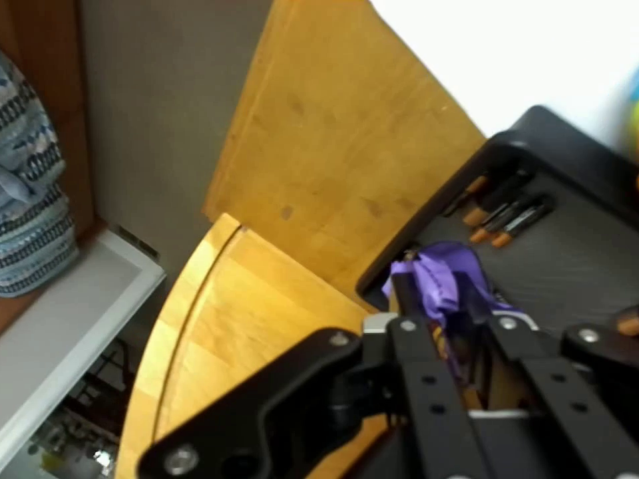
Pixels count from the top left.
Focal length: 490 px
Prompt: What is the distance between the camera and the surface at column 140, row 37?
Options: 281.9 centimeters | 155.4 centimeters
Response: 155.4 centimeters

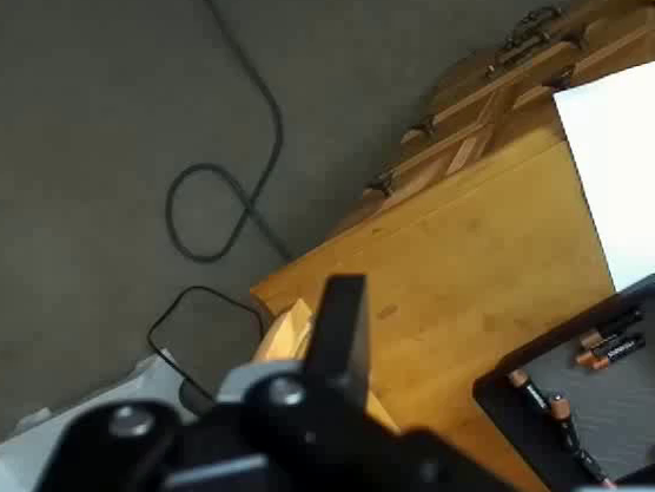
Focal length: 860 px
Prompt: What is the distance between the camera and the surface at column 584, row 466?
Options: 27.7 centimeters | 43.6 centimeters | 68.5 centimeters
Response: 68.5 centimeters

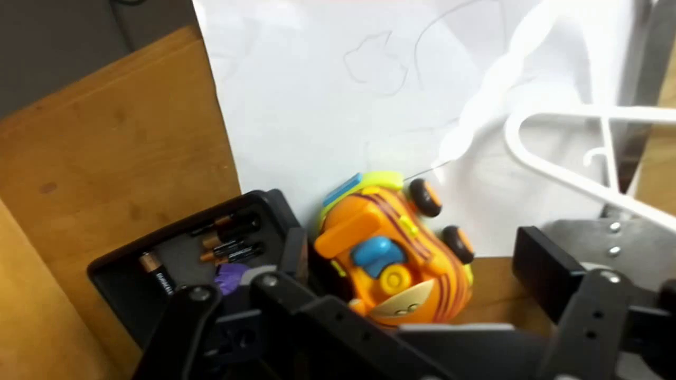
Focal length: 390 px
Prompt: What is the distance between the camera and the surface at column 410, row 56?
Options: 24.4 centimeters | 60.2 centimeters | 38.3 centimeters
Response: 24.4 centimeters

